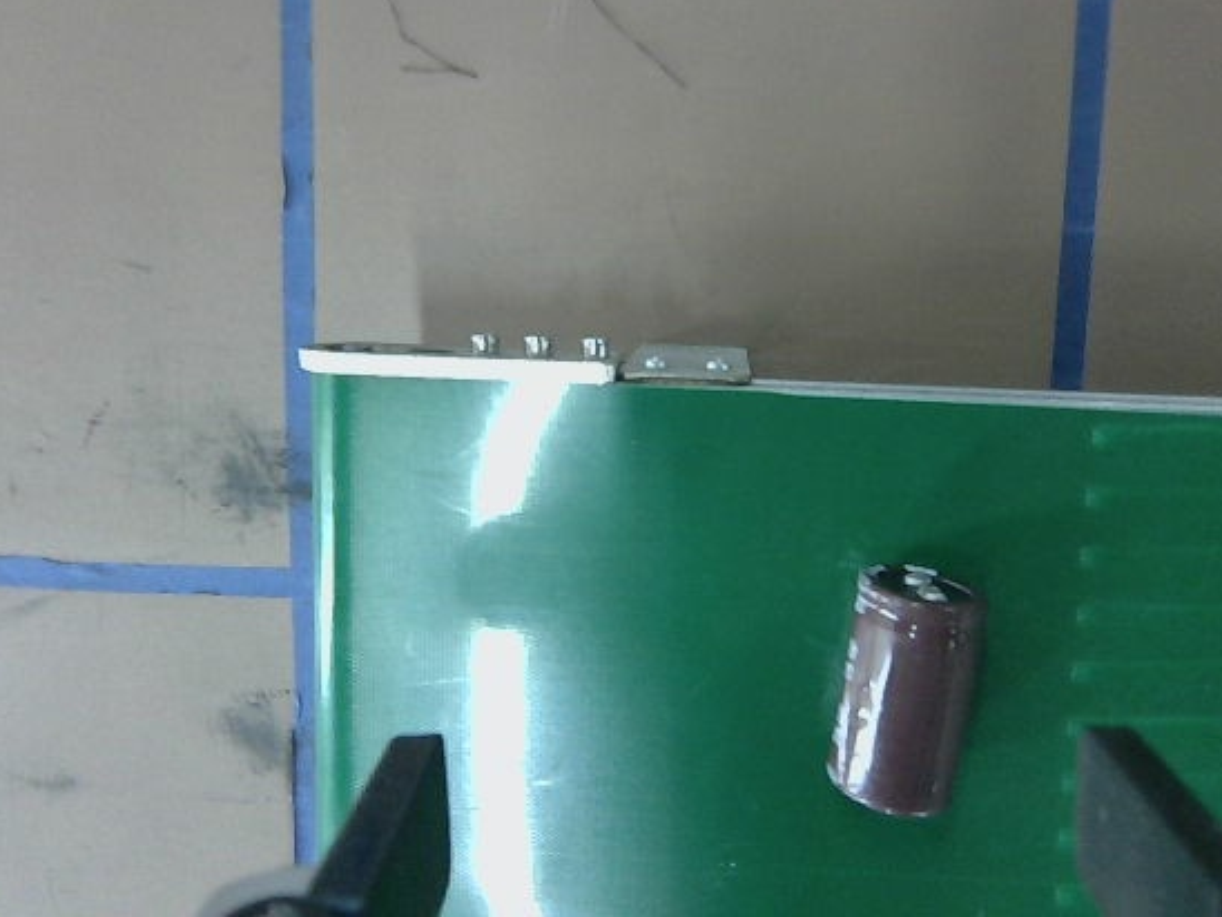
**Question:** Measure the width of the capacitor located at column 917, row 639 from the image. No need to be exact.
**Answer:** About 31 mm.

**Question:** Longest visible extent of the capacitor located at column 917, row 639? No need to be exact.
**Answer:** About 62 mm.

**Question:** Along the viewing direction, how far away is the capacitor located at column 917, row 639? No need to be exact.
**Answer:** About 250 mm.

